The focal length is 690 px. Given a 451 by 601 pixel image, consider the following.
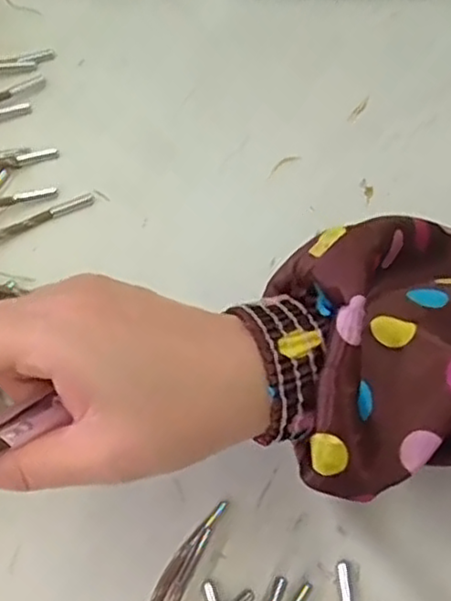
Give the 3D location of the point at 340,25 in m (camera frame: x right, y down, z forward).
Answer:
(0.086, -0.204, 0.503)

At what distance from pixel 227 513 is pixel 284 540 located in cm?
2.7

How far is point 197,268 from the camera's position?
37.6 centimetres

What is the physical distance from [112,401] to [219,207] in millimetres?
192

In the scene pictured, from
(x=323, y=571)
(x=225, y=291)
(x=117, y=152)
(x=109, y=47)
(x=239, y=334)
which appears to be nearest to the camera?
(x=239, y=334)

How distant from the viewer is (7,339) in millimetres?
215

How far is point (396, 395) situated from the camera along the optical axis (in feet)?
0.826

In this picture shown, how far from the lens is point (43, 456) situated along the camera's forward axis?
225 millimetres

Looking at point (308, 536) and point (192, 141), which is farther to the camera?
point (192, 141)

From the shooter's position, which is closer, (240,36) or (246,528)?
(246,528)

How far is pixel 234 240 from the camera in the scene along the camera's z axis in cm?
38.5

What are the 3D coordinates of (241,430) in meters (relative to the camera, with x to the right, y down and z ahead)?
(0.006, 0.044, 0.238)

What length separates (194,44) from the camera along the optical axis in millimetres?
449

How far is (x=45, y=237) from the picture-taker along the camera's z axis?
379 millimetres

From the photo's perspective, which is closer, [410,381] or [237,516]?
[410,381]

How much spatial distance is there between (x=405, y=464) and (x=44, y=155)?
0.901 feet

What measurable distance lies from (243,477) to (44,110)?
259 millimetres

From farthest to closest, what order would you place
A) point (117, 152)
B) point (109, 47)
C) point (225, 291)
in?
point (109, 47) → point (117, 152) → point (225, 291)

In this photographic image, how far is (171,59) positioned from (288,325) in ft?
0.851

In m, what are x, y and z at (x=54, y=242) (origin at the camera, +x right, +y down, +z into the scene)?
(-0.092, -0.032, 0.378)

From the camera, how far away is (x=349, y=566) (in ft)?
0.938

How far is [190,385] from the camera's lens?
0.759 feet

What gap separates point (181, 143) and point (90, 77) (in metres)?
0.083
